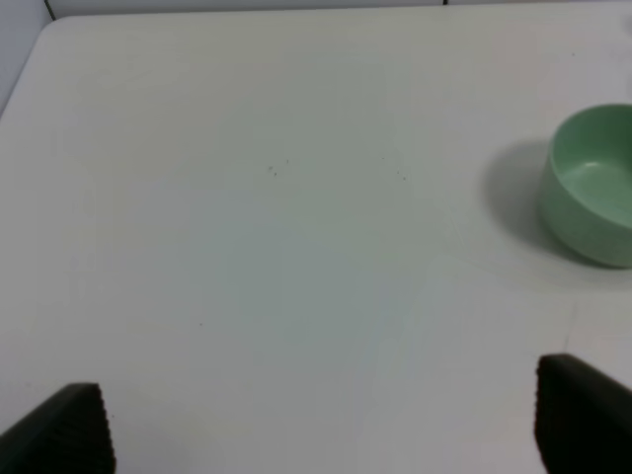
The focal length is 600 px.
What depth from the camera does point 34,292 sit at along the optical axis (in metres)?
0.403

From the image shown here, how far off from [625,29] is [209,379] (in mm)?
524

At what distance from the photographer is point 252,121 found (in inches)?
20.06

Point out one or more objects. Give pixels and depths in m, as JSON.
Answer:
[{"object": "green bowl", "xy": [592, 189], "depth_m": 0.447}]

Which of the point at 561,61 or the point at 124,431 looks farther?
the point at 561,61

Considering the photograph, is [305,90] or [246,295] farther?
[305,90]

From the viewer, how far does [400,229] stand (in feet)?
1.438

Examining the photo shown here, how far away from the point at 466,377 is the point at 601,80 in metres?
0.334

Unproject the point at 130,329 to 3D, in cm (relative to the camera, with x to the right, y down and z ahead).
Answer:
(-11.8, 6.1, 38.6)

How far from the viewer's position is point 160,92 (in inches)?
20.96

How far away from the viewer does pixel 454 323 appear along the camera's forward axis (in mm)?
390

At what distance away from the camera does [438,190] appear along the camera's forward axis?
1.517 ft

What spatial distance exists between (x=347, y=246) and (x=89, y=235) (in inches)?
7.26

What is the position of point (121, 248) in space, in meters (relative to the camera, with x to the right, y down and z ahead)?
(-0.136, 0.011, 0.425)

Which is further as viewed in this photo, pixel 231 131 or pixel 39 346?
pixel 231 131

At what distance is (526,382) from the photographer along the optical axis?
0.366 metres

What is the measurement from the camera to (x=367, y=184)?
0.466 metres

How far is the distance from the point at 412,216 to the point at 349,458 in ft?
0.602
